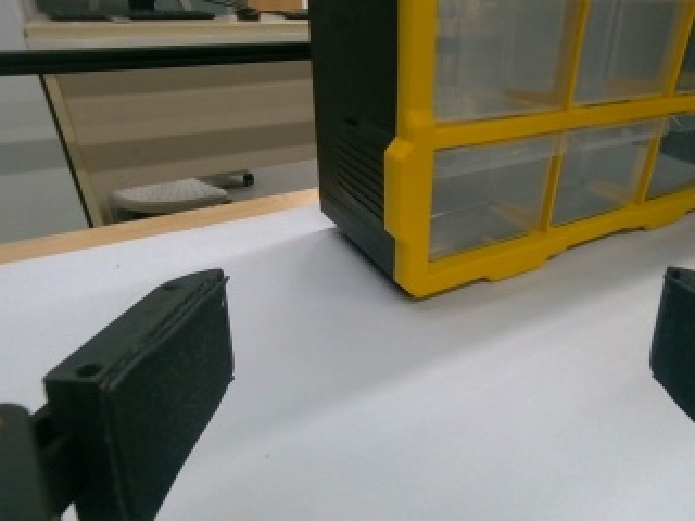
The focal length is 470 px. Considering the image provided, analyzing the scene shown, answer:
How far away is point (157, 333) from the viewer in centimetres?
7.4

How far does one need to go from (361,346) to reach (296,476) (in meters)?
0.10

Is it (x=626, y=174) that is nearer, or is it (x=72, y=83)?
(x=626, y=174)

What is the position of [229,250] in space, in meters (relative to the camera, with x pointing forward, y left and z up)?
(0.406, 0.098, 0.008)

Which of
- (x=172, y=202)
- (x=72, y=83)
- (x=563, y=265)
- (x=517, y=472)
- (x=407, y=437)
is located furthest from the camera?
(x=172, y=202)

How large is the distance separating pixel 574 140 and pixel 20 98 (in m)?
1.29

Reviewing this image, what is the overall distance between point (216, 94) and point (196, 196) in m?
0.53

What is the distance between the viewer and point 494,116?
11.71 inches

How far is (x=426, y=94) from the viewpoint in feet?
0.85

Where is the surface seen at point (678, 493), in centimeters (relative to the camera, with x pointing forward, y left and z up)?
(19.2, -14.5, -10.2)

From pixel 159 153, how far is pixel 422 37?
4.141 feet

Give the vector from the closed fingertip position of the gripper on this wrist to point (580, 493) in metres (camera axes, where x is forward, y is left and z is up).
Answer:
(0.084, -0.082, -0.095)

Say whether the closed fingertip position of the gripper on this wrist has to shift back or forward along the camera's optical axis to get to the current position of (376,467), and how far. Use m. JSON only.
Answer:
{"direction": "forward", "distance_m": 0.103}

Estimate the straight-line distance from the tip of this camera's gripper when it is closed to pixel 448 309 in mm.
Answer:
217

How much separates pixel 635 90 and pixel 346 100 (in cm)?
22.7

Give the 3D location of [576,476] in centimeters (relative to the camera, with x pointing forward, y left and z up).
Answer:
(20.4, -10.4, -9.8)

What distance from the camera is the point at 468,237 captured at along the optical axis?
0.34 m

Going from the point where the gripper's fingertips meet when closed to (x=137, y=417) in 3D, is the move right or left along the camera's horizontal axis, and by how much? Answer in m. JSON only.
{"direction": "left", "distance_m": 0.048}

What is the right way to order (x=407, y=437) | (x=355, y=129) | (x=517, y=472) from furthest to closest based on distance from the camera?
(x=355, y=129) > (x=407, y=437) > (x=517, y=472)

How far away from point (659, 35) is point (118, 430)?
0.43 meters

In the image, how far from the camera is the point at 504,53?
0.925 ft

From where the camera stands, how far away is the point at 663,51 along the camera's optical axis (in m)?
0.34

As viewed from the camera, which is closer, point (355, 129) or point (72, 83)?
point (355, 129)

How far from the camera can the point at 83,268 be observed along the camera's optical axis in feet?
1.28

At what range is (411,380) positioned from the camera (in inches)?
10.37

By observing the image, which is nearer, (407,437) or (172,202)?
(407,437)

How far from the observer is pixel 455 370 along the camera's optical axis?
0.27 meters
